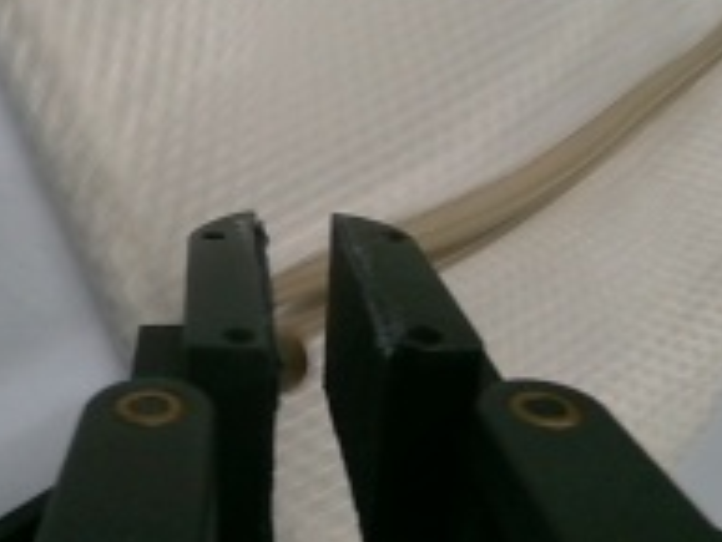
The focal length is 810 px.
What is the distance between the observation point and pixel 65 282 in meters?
0.137

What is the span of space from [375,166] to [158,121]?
2.07 inches

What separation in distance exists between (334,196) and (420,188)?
0.080 feet

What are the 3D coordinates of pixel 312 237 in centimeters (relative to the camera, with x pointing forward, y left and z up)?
(17.2, 1.1, 0.7)

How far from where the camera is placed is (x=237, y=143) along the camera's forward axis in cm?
16.7

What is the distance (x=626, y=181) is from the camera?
0.243m

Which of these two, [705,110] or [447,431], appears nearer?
[447,431]

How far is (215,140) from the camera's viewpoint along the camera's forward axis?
163 millimetres

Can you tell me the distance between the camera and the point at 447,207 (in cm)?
19.7

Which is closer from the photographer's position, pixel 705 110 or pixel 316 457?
pixel 316 457

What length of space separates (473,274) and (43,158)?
0.337ft

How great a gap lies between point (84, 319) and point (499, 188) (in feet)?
0.371

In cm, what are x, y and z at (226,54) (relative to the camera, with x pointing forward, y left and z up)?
(17.1, 2.9, 4.6)

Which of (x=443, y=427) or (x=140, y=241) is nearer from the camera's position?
(x=443, y=427)

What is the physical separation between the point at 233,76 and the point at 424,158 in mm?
51

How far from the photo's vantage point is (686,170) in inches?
10.26

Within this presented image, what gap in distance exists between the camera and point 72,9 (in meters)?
0.151

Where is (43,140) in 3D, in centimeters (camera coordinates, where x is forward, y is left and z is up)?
(14.1, 5.8, 2.4)

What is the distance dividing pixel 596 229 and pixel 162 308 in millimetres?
131

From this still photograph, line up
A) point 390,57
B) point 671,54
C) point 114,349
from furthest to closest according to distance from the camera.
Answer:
1. point 671,54
2. point 390,57
3. point 114,349

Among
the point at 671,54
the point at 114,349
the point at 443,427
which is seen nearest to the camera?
the point at 443,427

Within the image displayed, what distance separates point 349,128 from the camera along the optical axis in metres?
0.185

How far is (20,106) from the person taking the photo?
0.141 metres
